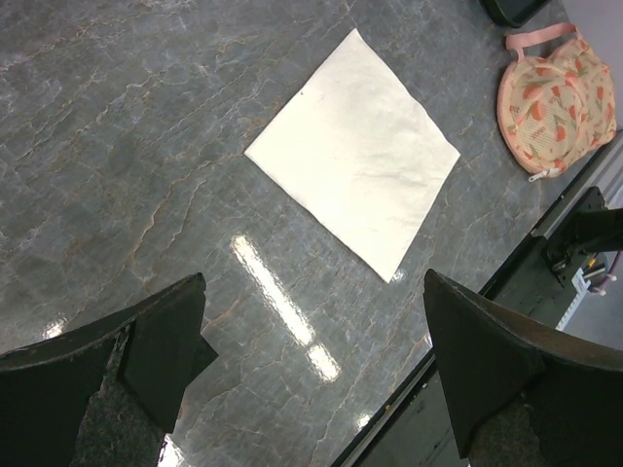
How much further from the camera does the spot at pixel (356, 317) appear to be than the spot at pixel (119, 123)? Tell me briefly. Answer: 88 millimetres, approximately.
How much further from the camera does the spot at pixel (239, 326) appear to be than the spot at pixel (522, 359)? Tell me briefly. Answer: 253 millimetres, approximately.
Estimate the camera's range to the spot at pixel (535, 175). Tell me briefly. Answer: Estimated at 541 millimetres.
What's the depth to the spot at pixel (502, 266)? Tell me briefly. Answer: It's about 514 millimetres away.
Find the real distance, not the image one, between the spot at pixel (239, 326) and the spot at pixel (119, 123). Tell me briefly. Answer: Looks like 194 millimetres.
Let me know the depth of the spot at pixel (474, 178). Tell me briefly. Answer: It's roughly 498 millimetres from the lens.
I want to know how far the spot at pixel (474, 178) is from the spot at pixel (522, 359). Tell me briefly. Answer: About 462 millimetres apart.
